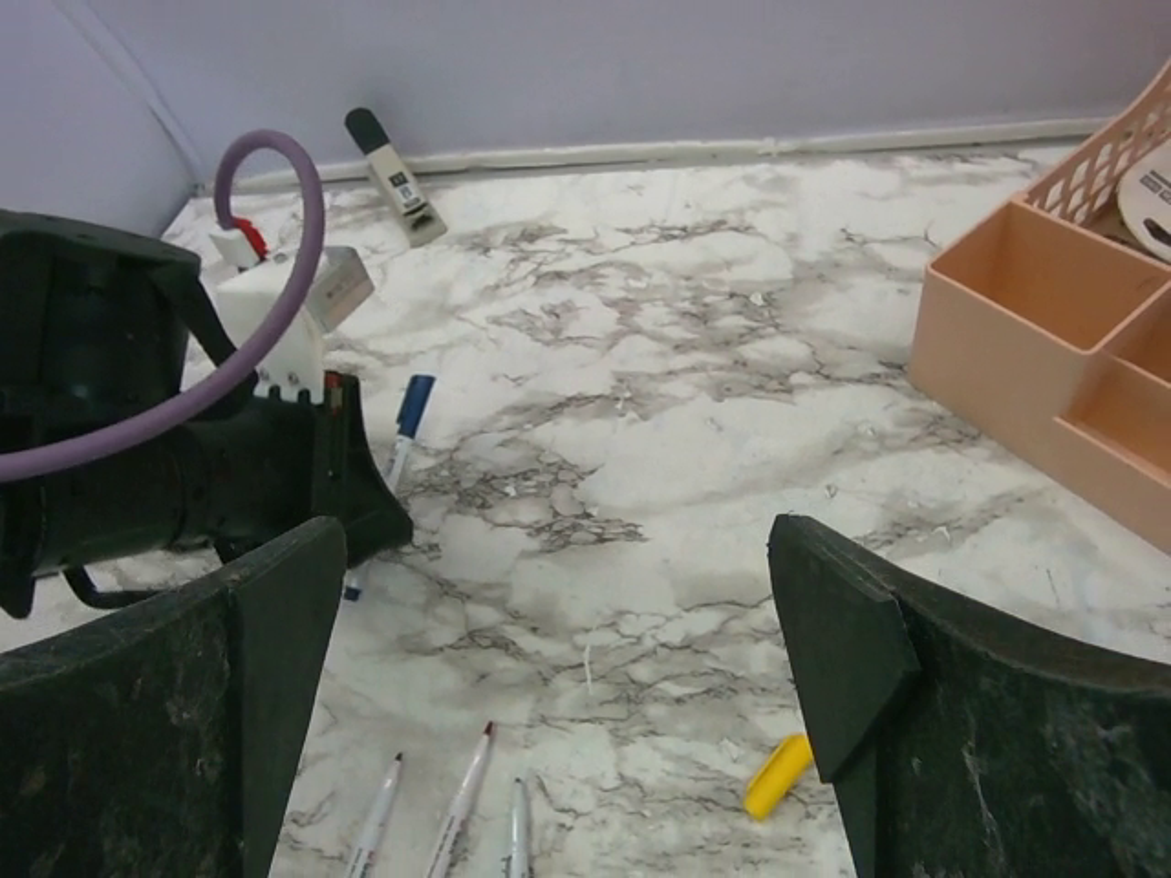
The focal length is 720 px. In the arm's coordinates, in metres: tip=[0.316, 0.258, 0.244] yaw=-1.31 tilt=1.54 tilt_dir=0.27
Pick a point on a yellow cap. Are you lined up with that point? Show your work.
Yellow cap: at (778, 778)
Spot straight below the gripper: (702, 779)
Error right in the image ≈ 0.033 m
Error up in the image ≈ -0.004 m
Image right, in the arm's axes = (cos(yaw), sin(yaw)) = (cos(-1.31), sin(-1.31)) = (0.258, -0.966)
Image up, in the arm's axes = (-sin(yaw), cos(yaw)) = (0.966, 0.258)
Move = error right × image right + error up × image up = 0.033 × (0.258, -0.966) + (-0.004) × (0.966, 0.258) = (0.005, -0.033) m
Target = tip + move = (0.316, 0.258) + (0.005, -0.033) = (0.321, 0.225) m
Distance to move = √(0.005² + (-0.033)²) = 0.033 m
Lined up (within 0.02 m)? 0.033 ≥ 0.02, so no
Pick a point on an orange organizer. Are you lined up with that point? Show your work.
Orange organizer: at (1043, 350)
Spot straight below the gripper: (702, 779)
Error right in the image ≈ 0.177 m
Error up in the image ≈ 0.145 m
Image right, in the arm's axes = (cos(yaw), sin(yaw)) = (cos(-1.31), sin(-1.31)) = (0.258, -0.966)
Image up, in the arm's axes = (-sin(yaw), cos(yaw)) = (0.966, 0.258)
Move = error right × image right + error up × image up = 0.177 × (0.258, -0.966) + 0.145 × (0.966, 0.258) = (0.186, -0.134) m
Target = tip + move = (0.316, 0.258) + (0.186, -0.134) = (0.502, 0.124) m
Distance to move = √(0.186² + (-0.134)²) = 0.229 m
Lined up (within 0.02 m)? 0.229 ≥ 0.02, so no
